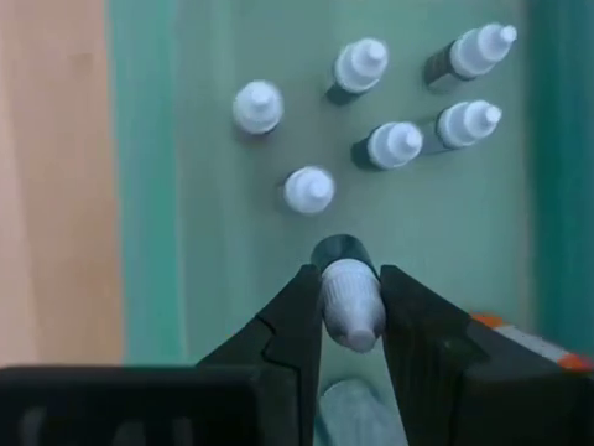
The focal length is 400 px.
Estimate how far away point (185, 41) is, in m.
0.171
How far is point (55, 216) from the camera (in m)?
0.165
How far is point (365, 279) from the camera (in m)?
0.097
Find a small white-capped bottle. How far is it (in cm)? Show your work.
Pixel: (475, 51)
Endpoints: (428, 85), (514, 26)
Size in pixels = √((514 - 428)² + (85 - 26)²) = 104 px
True size ≈ 4.4 cm
Distance from the camera = focal length × true size / size in pixels = 400 × 4.4 / 104 = 16.9 cm
